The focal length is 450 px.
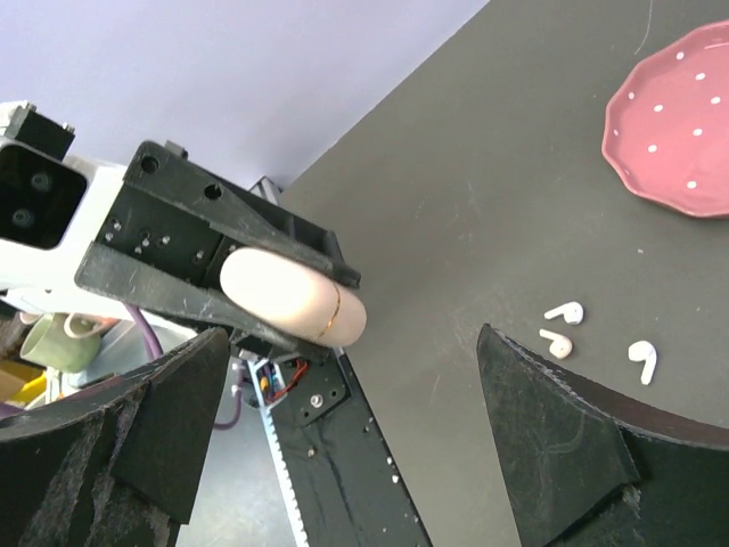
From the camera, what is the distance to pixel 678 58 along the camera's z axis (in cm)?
40.6

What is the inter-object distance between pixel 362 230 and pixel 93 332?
528 millimetres

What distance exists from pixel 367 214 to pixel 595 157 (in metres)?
0.261

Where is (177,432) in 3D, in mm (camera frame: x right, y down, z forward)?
(-45, 37, 106)

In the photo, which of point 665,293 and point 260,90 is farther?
point 260,90

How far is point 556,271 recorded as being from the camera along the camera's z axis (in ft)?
1.331

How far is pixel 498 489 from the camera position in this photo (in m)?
0.362

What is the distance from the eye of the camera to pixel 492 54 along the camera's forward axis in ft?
1.823

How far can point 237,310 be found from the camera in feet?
0.578

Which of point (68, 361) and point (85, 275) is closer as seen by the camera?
point (85, 275)

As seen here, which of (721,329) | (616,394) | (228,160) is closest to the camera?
(616,394)

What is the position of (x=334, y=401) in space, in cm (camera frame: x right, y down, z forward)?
(-3.2, 13.1, 47.1)

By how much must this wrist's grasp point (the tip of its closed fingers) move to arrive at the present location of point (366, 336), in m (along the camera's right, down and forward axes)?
(0.006, 0.045, 0.344)

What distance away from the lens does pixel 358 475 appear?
1.410ft

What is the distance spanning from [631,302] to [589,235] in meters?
0.072

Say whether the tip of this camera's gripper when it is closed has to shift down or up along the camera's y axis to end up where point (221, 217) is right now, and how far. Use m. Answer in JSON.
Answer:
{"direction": "up", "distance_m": 0.046}

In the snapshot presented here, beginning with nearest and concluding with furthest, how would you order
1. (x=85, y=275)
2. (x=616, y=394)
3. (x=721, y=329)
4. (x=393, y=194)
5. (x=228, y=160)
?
(x=616, y=394) → (x=85, y=275) → (x=721, y=329) → (x=393, y=194) → (x=228, y=160)

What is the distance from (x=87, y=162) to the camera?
0.218 meters

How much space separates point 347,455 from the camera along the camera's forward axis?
44.5 centimetres

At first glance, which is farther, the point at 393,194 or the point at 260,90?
the point at 260,90

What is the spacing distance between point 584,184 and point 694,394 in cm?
20.5

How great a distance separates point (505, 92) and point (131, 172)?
45.3 cm

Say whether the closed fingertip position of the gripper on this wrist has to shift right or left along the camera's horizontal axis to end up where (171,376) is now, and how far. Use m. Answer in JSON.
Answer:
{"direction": "left", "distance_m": 0.041}

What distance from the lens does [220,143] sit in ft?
2.134

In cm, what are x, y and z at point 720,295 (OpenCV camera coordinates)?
(26.7, 1.4, 33.1)

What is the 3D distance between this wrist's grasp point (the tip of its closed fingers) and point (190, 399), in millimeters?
55

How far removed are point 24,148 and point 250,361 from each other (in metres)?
0.420
